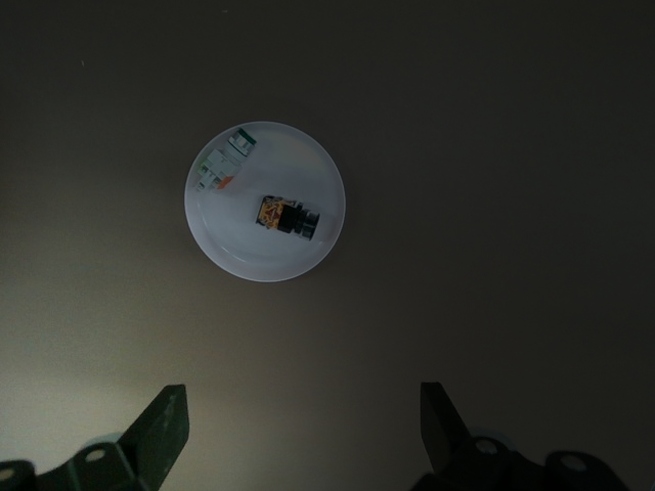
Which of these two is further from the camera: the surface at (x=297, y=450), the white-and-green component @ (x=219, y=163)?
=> The surface at (x=297, y=450)
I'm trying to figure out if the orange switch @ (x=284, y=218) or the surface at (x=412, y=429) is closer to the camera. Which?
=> The orange switch @ (x=284, y=218)
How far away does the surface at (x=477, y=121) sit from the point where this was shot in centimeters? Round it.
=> About 45 centimetres
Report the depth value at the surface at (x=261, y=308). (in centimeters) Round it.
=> About 50 centimetres
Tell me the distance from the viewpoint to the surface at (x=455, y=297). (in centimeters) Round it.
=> About 50 centimetres
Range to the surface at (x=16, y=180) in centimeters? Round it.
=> About 46 centimetres
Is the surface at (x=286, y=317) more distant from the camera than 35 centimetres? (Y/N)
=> Y
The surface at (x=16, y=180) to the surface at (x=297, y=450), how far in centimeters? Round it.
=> About 49 centimetres
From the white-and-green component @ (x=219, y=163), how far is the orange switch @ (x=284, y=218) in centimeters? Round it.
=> About 9 centimetres
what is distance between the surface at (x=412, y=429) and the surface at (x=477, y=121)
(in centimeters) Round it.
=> About 41 centimetres
